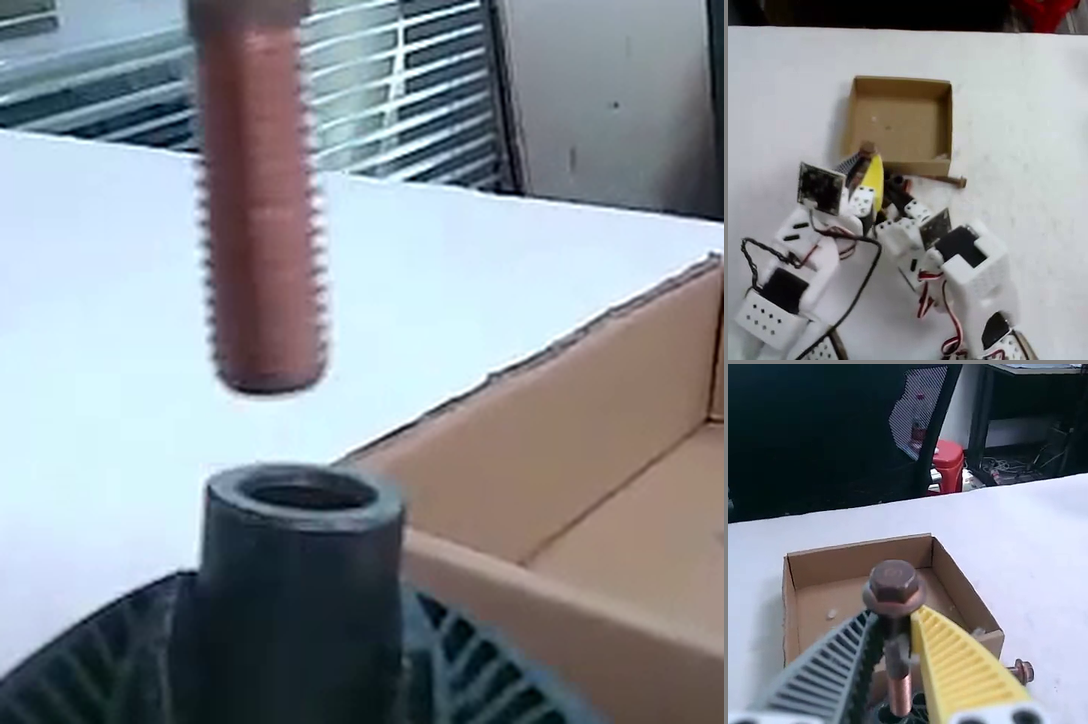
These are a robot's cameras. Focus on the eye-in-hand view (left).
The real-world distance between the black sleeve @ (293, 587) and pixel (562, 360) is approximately 145 millimeters.
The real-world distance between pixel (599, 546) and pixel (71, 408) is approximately 161 millimeters.
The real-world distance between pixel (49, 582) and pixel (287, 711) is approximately 165 millimeters.
